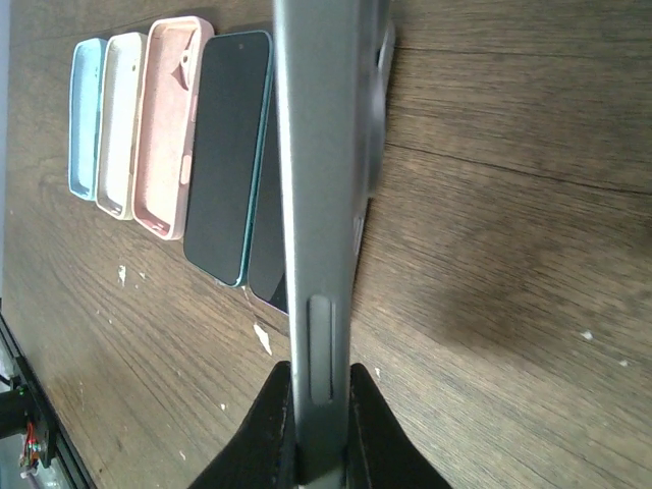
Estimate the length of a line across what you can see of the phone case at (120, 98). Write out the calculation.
Physical span ~ 15.5 cm
Edge pixels: (112, 214), (126, 34)
Span in the image = sqrt((126 - 112)**2 + (214 - 34)**2) = 181 px
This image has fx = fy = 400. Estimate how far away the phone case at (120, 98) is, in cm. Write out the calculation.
Depth = focal length * physical span / span in the image = 400 * 15.5 / 181 = 34.3 cm
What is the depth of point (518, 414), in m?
0.142
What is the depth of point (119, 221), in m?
0.368
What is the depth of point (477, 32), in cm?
14.8
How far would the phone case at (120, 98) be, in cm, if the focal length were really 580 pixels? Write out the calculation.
Depth = focal length * physical span / span in the image = 580 * 15.5 / 181 = 49.7 cm
